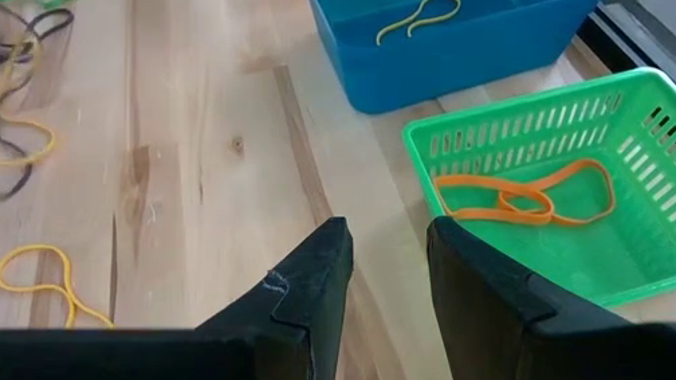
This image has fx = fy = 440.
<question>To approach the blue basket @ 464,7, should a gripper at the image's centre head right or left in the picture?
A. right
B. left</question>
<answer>A.</answer>
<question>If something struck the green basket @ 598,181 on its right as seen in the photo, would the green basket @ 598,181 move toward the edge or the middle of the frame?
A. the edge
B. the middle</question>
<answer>B.</answer>
